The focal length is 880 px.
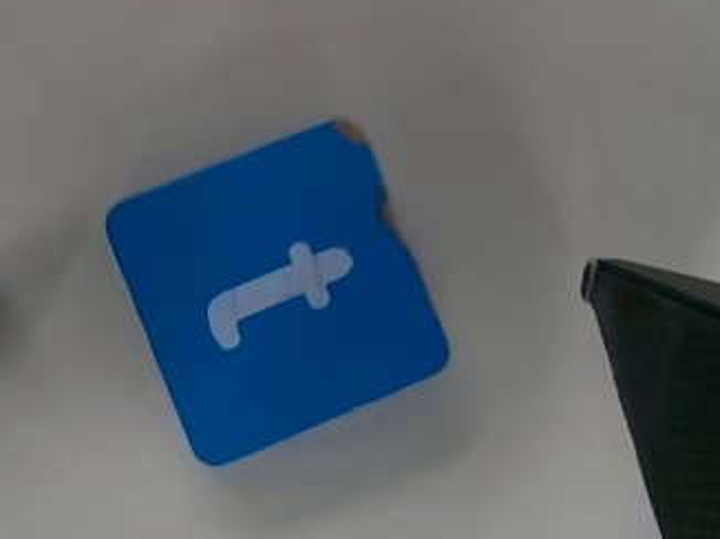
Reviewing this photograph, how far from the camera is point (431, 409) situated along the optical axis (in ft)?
0.356

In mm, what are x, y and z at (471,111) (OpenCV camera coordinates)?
(14, -21, 115)

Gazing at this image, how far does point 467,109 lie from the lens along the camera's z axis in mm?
115

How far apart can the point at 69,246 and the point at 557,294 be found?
61mm

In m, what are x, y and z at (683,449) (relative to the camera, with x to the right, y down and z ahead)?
(0.030, 0.017, 0.088)

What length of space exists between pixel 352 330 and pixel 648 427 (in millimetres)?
32

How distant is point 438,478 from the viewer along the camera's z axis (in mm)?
107

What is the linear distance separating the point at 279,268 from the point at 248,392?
0.045 ft

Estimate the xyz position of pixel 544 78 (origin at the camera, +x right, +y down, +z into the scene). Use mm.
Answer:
(24, -25, 118)

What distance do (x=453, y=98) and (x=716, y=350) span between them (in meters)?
0.049

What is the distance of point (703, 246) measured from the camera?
0.121m

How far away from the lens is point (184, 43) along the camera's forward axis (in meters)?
0.108

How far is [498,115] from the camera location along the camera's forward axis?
11.6 centimetres

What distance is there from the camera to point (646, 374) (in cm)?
9.5

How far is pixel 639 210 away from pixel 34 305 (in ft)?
0.258

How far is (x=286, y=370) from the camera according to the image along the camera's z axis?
0.313 feet

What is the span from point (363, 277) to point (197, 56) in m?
0.036

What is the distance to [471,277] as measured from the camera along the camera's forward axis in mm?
113
